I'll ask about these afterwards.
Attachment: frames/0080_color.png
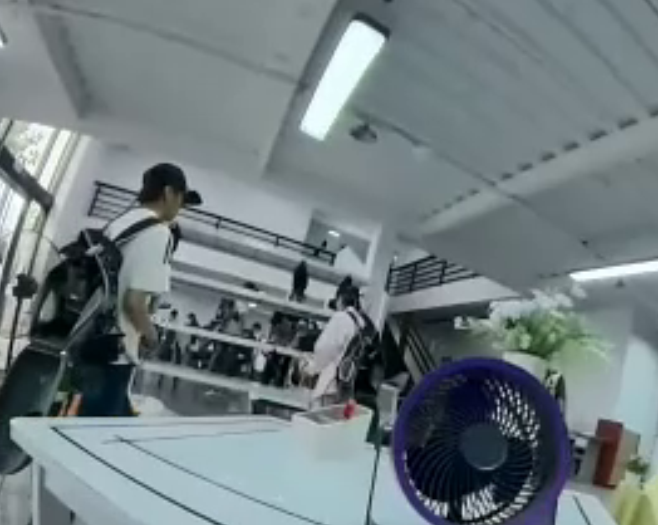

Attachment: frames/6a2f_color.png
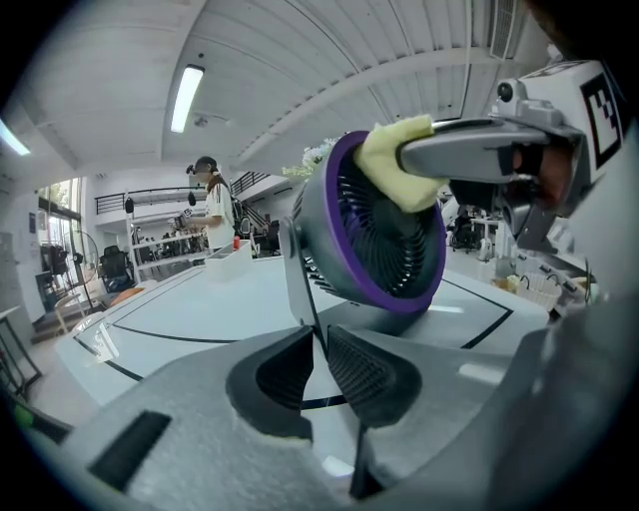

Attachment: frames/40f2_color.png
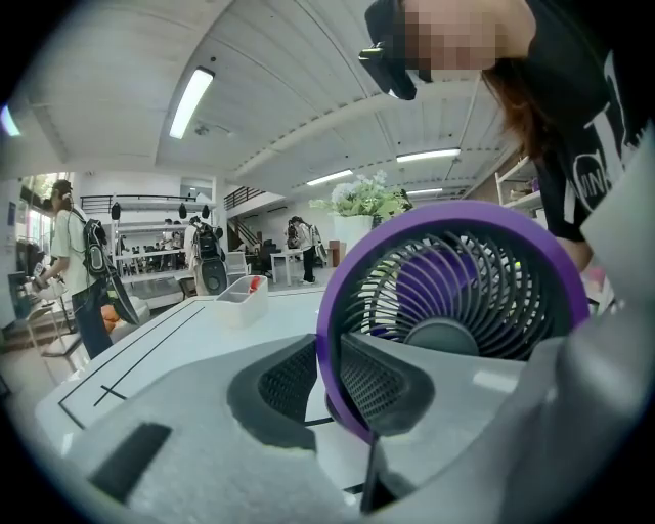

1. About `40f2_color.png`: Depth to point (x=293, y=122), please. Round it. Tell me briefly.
The depth is 6 ft.
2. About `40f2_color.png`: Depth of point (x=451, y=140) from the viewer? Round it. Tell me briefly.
It's roughly 7 ft from the lens.
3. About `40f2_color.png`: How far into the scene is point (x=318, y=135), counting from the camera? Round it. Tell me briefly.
I'd estimate 8 ft.
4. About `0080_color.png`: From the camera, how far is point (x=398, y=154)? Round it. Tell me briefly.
The camera is 11 ft from point (x=398, y=154).
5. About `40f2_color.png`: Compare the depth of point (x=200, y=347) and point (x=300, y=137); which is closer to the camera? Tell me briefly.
point (x=200, y=347)
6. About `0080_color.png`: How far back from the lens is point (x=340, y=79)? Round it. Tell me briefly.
Its depth is about 7 ft.
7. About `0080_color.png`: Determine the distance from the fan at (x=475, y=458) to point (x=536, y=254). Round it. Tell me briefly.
Somewhere around 15 ft.
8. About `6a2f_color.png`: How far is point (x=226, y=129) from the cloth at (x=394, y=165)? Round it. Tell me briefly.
About 11 ft apart.
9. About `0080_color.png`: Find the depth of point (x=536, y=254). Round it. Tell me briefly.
Around 14 ft.
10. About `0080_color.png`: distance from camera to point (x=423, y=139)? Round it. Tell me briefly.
Its depth is about 10 ft.
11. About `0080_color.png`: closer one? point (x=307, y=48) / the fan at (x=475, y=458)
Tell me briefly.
Closer: the fan at (x=475, y=458)
